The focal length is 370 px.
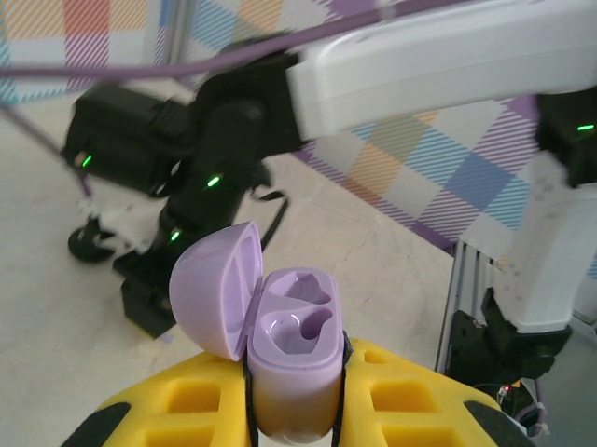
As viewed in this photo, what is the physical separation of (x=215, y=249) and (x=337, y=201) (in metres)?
0.613

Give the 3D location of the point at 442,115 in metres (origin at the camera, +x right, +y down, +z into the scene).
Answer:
(0.269, -0.196, 0.656)

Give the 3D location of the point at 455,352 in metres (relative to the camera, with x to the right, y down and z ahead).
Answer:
(0.222, 0.175, 0.497)

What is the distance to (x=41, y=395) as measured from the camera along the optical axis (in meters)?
0.301

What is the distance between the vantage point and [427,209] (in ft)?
2.453

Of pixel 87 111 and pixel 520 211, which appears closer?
pixel 87 111

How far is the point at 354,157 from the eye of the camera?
2.512 feet

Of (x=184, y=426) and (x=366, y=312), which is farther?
(x=366, y=312)

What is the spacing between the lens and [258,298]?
3.50 inches

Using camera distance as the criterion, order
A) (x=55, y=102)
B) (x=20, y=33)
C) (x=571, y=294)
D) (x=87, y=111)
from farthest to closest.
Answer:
(x=55, y=102) → (x=20, y=33) → (x=571, y=294) → (x=87, y=111)

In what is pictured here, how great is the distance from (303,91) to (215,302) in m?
0.171

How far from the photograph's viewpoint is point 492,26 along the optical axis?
19.5 cm

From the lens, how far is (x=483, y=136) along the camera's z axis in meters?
0.642

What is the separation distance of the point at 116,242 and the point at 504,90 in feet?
1.062

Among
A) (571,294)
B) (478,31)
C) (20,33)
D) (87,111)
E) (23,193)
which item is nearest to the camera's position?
(478,31)

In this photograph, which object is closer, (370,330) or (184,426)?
(184,426)

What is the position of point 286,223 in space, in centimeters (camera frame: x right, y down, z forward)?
(-1.0, -0.1, 57.8)

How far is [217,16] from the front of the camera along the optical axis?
75.1cm

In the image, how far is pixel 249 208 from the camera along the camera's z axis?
0.573m

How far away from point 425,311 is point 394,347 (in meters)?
0.105

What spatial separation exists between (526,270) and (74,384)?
41.8cm

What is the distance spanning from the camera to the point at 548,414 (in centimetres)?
49.9

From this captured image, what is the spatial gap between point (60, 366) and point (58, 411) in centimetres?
3.8
